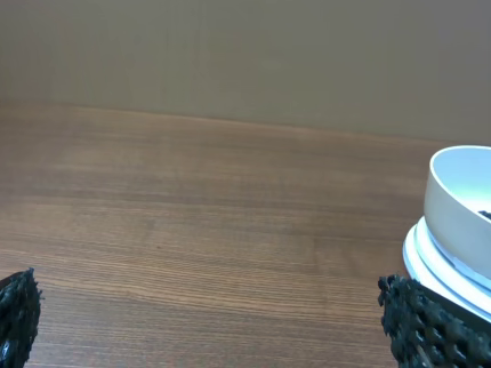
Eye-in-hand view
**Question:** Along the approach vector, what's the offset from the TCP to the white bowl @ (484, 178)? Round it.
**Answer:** About 25 centimeters.

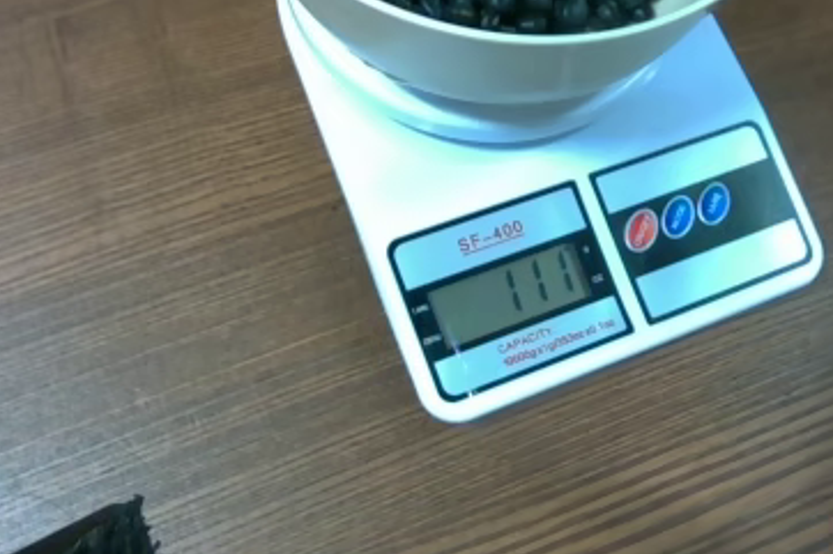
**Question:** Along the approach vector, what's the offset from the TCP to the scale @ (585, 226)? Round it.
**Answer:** About 17 centimeters.

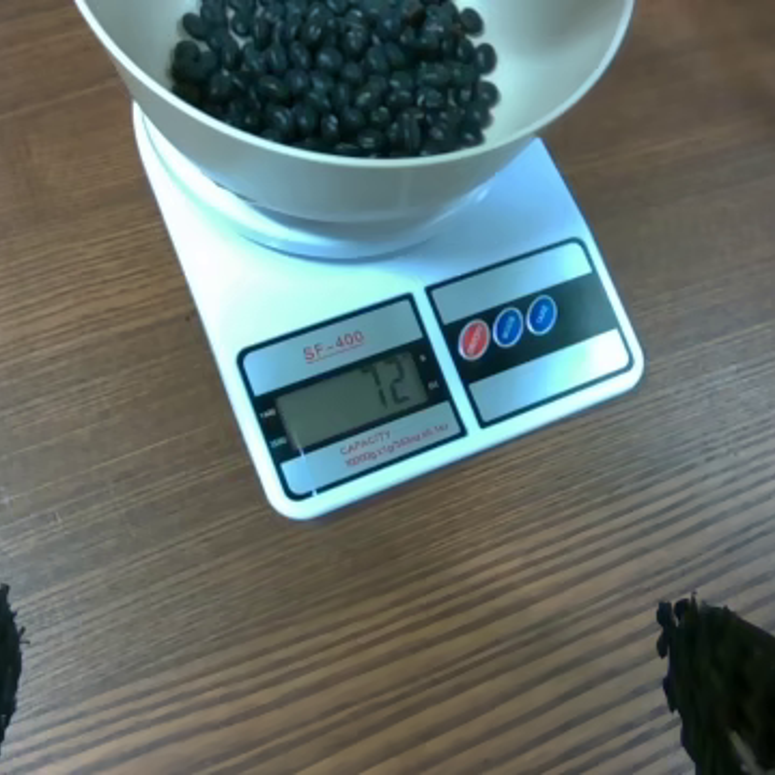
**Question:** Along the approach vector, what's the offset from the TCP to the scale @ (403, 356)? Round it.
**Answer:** About 16 centimeters.

